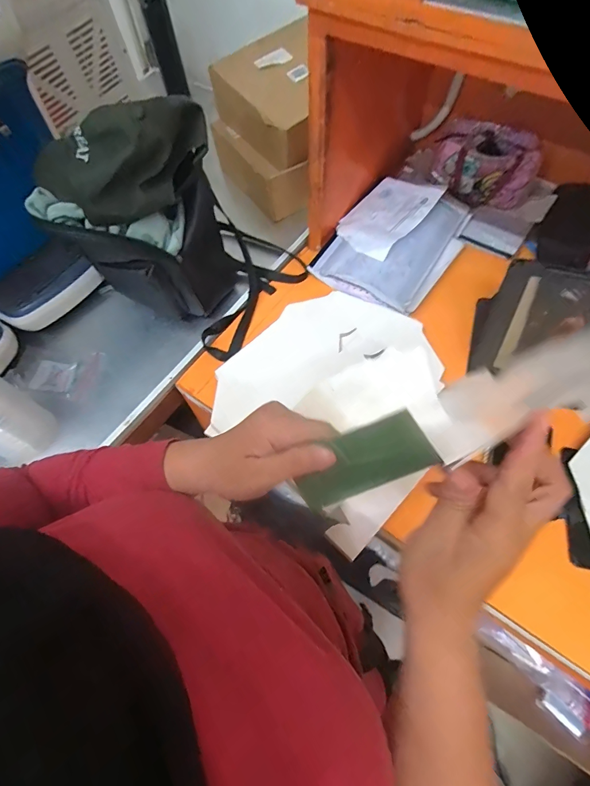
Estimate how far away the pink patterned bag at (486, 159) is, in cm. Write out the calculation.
Endpoints: (432, 164), (540, 164)
Real span ≈ 22.1 cm
Span in pixels = 540 - 432 = 108 px
Focal length ≈ 380 px
Depth = focal length × real span / span in pixels = 380 × 22.1 / 108 = 77.8 cm
